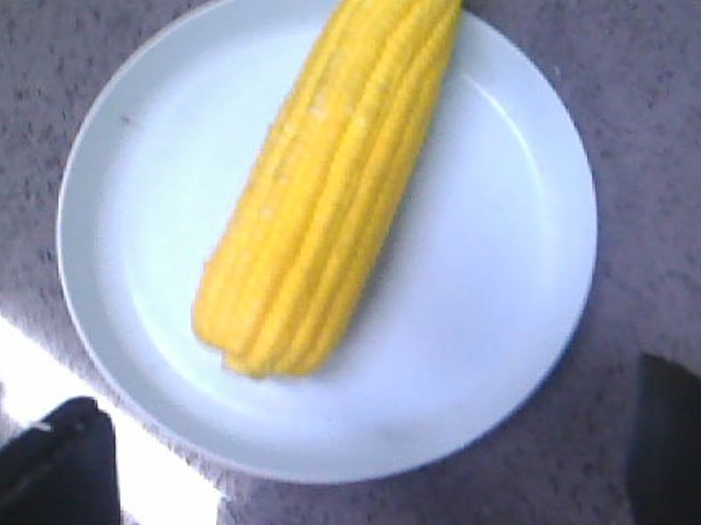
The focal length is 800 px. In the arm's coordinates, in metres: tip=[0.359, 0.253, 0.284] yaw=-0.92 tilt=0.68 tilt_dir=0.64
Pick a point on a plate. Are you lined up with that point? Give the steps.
Plate: pixel (470, 309)
Where the gripper would land if lowered vertically: (375, 477)
Offset right in the picture ≈ 0.035 m
Offset up in the picture ≈ 0.056 m
Picture right, in the arm's axes = (cos(yaw), sin(yaw)) = (cos(-0.92), sin(-0.92)) = (0.606, -0.796)
Picture up, in the arm's axes = (-sin(yaw), cos(yaw)) = (0.796, 0.606)
Move = offset right × picture right + offset up × picture up = 0.035 × (0.606, -0.796) + 0.056 × (0.796, 0.606) = (0.066, 0.006) m
Goal = tip + move = (0.359, 0.253) + (0.066, 0.006) = (0.425, 0.259) m
Distance to move = √(0.066² + 0.006²) = 0.066 m
Lined up (within 0.02 m)? 0.066 ≥ 0.02, so no
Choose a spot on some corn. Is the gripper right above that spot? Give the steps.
Corn: pixel (287, 273)
Where the gripper would land if lowered vertically: (375, 477)
Offset right in the picture ≈ -0.026 m
Offset up in the picture ≈ 0.057 m
Picture right, in the arm's axes = (cos(yaw), sin(yaw)) = (cos(-0.92), sin(-0.92)) = (0.606, -0.796)
Picture up, in the arm's axes = (-sin(yaw), cos(yaw)) = (0.796, 0.606)
Move = offset right × picture right + offset up × picture up = -0.026 × (0.606, -0.796) + 0.057 × (0.796, 0.606) = (0.030, 0.055) m
Goal = tip + move = (0.359, 0.253) + (0.030, 0.055) = (0.389, 0.308) m
Distance to move = √(0.030² + 0.055²) = 0.063 m
Lined up (within 0.02 m)? 0.063 ≥ 0.02, so no
